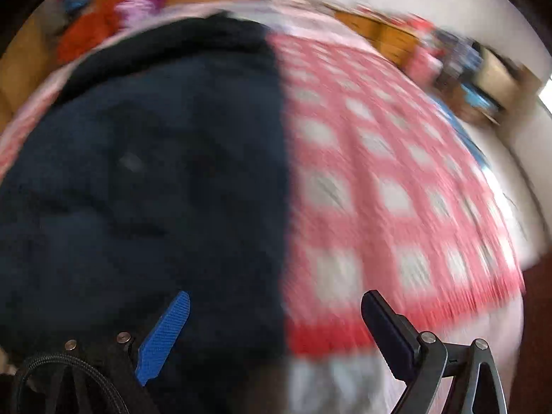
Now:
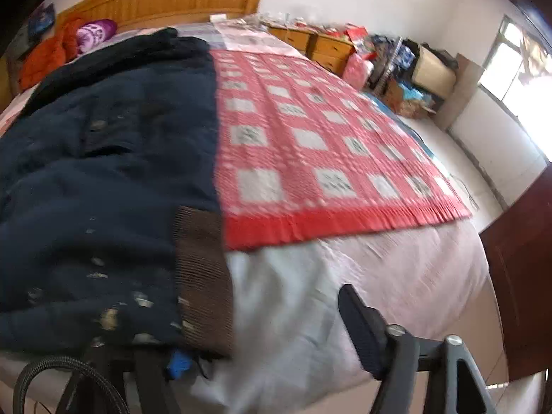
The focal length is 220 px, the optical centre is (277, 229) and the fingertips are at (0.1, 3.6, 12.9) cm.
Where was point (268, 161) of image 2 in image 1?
[348, 236]
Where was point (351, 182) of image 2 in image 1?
[430, 267]
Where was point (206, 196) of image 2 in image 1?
[277, 297]
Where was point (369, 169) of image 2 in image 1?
[449, 244]
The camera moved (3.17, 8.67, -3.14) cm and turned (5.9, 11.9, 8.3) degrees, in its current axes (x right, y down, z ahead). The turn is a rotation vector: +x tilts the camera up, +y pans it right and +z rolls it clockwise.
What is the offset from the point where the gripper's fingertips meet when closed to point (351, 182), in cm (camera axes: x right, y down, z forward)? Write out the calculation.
Match in image 1: (430, 267)
Lens distortion: significant, but it mostly cancels in the depth
Corrected for the turn = (430, 267) rotated by (-5.9, -11.9, -8.3) degrees = (377, 268)
Disparity in y = 268 - 182 = 86 px
Pixels from centre = 268 - 229 = 39 px
Depth = (focal length × move down - pixels from centre × move ahead) / disparity = (220 × 8.67 - 39 × (-3.14)) / 86 = (1907.4 - (-122.46)) / 86 = 2029.86 / 86 = 23.6 cm
Right of the camera ≈ 8.4 cm
Down from the camera ≈ -5.4 cm
Offset = (right, down, depth) - fingertips = (8.4, -5.4, 23.6) - (0.1, 3.6, 12.9) = (8.3, -9.0, 10.7) cm
Would the fingertips close on that exact spot? no
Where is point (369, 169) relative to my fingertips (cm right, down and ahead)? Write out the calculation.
Match in image 1: (449, 244)
Lens distortion: significant, but it mostly cancels in the depth
Corrected for the turn = (449, 244) rotated by (-5.9, -11.9, -8.3) degrees = (388, 245)
Disparity in y = 245 - 169 = 76 px
Pixels from centre = 245 - 229 = 16 px
Depth = (focal length × move down - pixels from centre × move ahead) / disparity = (220 × 8.67 - 16 × (-3.14)) / 76 = (1907.4 - (-50.24)) / 76 = 1957.64 / 76 = 25.8 cm
Right of the camera ≈ 11.8 cm
Down from the camera ≈ -7.7 cm
Offset = (right, down, depth) - fingertips = (11.8, -7.7, 25.8) - (0.1, 3.6, 12.9) = (11.7, -11.3, 12.9) cm
Would the fingertips close on that exact spot? no
